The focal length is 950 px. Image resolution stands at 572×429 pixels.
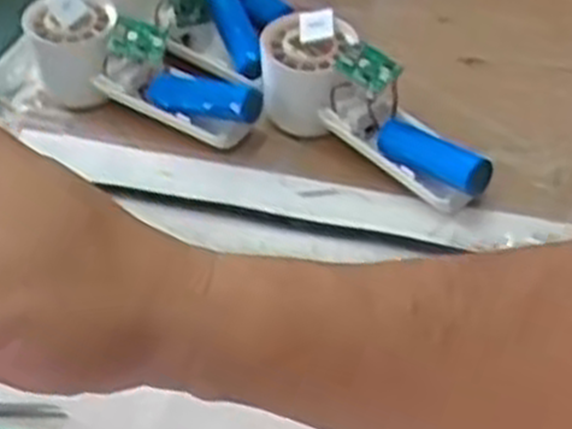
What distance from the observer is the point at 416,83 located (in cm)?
62.7

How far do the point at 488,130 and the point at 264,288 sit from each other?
31.5 centimetres

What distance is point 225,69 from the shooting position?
2.041ft

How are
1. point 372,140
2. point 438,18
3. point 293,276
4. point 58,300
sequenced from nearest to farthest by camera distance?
point 58,300
point 293,276
point 372,140
point 438,18

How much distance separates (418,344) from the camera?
30.4 cm

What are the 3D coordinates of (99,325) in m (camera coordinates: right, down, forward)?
(-0.055, 0.033, 0.280)

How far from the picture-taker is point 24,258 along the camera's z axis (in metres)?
0.272

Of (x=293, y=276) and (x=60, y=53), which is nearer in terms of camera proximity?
(x=293, y=276)

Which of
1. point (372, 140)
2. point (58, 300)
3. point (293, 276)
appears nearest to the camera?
point (58, 300)

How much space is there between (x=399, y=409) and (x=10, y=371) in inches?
4.96

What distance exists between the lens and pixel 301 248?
52.1cm

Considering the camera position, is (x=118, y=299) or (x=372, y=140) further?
(x=372, y=140)

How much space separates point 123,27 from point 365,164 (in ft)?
0.569

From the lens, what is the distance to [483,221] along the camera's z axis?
520 mm

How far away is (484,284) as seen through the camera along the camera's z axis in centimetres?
31.3

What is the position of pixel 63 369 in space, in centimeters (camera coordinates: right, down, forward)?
(-6.7, 4.7, 28.4)

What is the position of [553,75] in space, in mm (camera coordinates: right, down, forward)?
(171, -87, 610)

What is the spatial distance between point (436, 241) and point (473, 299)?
206 mm

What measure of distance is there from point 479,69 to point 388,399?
36.0cm

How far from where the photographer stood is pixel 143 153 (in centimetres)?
59.4

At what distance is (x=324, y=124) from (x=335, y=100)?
0.018m

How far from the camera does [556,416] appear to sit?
0.303 metres
